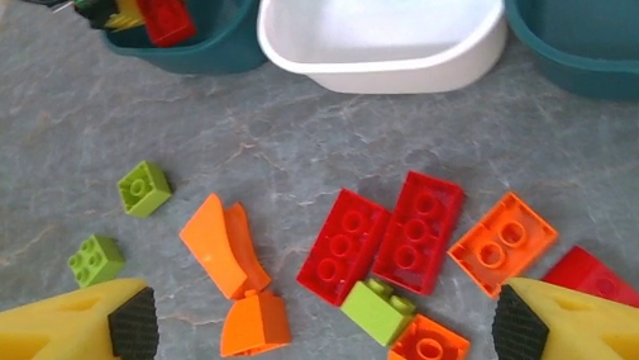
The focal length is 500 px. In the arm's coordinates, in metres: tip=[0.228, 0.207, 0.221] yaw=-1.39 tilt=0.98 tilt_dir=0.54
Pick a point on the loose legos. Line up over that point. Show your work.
Loose legos: at (419, 231)
Going straight down, the gripper lands at: (508, 327)
Gap right in the picture ≈ -0.039 m
Gap up in the picture ≈ 0.052 m
Picture right, in the arm's axes = (cos(yaw), sin(yaw)) = (cos(-1.39), sin(-1.39)) = (0.180, -0.984)
Picture up, in the arm's axes = (-sin(yaw), cos(yaw)) = (0.984, 0.180)
Move = gap right × picture right + gap up × picture up = -0.039 × (0.180, -0.984) + 0.052 × (0.984, 0.180) = (0.044, 0.048) m
Goal = tip + move = (0.228, 0.207) + (0.044, 0.048) = (0.272, 0.255) m
Distance to move = √(0.044² + 0.048²) = 0.065 m
Lined up already (within 0.02 m)? 0.065 ≥ 0.02, so no
